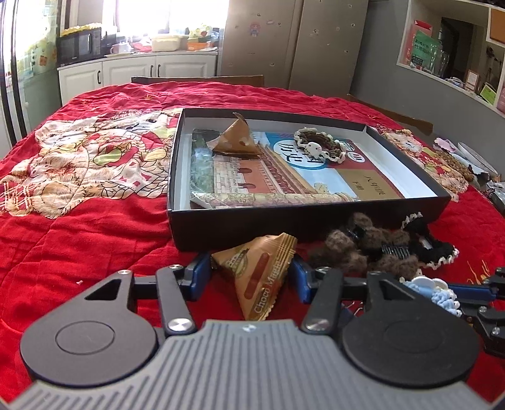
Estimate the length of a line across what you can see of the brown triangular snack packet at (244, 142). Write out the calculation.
True size ≈ 4.9 cm
Edges: (224, 131), (260, 152)
Apparent size = sqrt((260 - 224)^2 + (152 - 131)^2) = 42 px
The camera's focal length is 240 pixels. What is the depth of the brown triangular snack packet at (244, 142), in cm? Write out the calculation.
Depth = focal length * true size / apparent size = 240 * 4.9 / 42 = 28.0 cm
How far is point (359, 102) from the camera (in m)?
0.758
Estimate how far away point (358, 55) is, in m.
1.324
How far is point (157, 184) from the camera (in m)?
0.228
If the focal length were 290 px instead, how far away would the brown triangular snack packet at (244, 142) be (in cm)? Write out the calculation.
Depth = focal length * true size / apparent size = 290 * 4.9 / 42 = 33.8 cm
